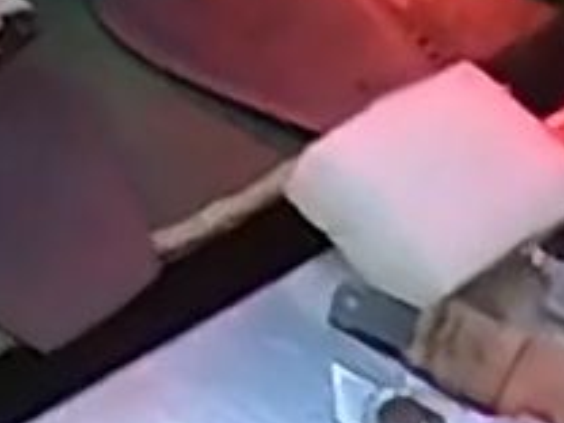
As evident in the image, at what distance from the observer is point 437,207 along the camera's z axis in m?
0.50

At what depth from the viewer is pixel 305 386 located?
0.49m

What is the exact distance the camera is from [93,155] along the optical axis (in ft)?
1.84

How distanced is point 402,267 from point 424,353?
0.091ft

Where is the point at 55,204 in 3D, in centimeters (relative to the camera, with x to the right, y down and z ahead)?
(-7.3, -0.2, 54.9)

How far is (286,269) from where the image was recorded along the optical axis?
1.668 feet

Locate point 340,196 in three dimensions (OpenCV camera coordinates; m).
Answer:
(0.017, -0.004, 0.505)

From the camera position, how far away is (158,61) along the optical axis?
1.980 ft

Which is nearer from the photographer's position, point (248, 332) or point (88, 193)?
point (248, 332)

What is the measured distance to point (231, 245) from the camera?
52.5cm

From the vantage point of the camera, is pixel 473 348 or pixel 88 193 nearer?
pixel 473 348

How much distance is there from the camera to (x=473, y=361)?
18.92 inches

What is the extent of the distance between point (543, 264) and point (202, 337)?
10.0 cm

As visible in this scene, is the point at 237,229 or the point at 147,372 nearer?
the point at 147,372

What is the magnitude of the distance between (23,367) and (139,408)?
0.04 m

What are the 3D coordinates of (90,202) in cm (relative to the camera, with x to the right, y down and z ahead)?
(-6.2, -0.3, 55.0)

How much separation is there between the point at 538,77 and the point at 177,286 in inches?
5.84

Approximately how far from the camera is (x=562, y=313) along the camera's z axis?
0.50 metres

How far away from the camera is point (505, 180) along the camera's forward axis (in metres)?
0.51

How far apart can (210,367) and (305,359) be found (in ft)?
0.09

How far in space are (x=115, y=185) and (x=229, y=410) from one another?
0.349ft
